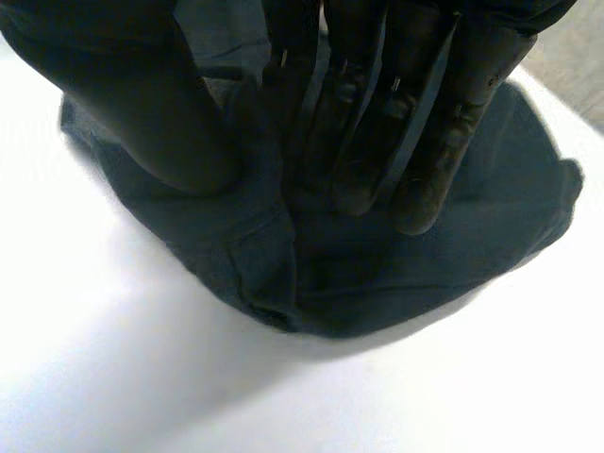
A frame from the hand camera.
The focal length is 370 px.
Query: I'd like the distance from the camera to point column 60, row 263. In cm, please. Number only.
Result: 21.3
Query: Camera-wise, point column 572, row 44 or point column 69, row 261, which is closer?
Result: point column 69, row 261
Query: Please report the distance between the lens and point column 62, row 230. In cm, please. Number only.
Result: 22.3
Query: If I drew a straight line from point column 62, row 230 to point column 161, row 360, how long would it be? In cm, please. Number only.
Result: 10.1
